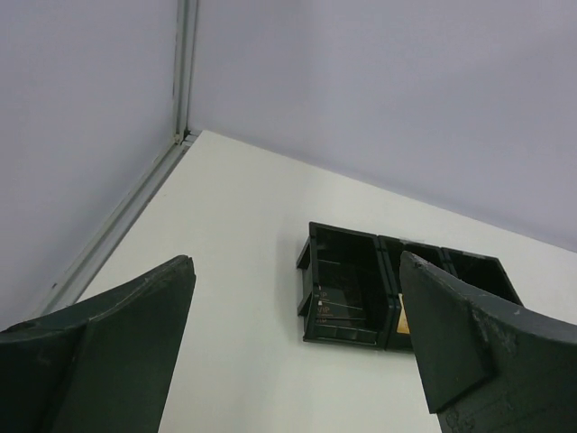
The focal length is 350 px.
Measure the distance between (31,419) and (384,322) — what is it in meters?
0.474

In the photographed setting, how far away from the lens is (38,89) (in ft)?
1.188

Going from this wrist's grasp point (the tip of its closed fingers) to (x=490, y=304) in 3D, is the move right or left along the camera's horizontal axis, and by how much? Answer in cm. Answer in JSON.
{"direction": "right", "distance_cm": 5.0}

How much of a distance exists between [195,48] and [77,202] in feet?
1.299

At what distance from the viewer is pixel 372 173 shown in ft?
2.736

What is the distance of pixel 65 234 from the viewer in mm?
490

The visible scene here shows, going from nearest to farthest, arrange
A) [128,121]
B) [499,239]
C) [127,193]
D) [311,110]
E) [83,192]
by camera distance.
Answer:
1. [83,192]
2. [128,121]
3. [127,193]
4. [311,110]
5. [499,239]

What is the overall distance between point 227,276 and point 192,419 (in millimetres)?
204

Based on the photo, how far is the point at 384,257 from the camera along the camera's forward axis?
1.817 ft

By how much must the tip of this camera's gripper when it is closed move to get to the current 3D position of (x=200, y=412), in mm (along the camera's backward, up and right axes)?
(-253, -206, -108)

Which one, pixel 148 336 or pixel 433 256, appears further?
pixel 433 256

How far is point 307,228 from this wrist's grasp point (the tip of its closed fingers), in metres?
0.523

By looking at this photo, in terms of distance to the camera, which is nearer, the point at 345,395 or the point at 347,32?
the point at 345,395

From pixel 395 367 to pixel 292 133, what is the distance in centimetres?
52.1

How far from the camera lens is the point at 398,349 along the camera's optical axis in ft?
1.651

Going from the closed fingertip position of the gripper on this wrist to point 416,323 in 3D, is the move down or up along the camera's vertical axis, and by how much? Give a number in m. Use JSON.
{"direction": "down", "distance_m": 0.019}

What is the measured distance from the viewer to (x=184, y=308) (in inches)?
5.33

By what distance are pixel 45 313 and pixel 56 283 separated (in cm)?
4.9

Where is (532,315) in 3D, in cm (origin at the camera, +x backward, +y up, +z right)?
(-8.4, -2.4, 5.8)

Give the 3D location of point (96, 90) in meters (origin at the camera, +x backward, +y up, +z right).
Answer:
(-0.461, 0.167, -0.261)

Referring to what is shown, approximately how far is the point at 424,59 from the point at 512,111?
0.693ft

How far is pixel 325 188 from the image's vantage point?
781mm

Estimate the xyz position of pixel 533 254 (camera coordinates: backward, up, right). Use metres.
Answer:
(-0.815, -0.088, 0.562)

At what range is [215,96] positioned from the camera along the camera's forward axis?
76.5cm

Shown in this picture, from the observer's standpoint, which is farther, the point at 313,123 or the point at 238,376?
the point at 313,123

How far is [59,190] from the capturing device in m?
0.450

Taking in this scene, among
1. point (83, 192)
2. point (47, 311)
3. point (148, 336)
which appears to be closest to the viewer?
point (148, 336)
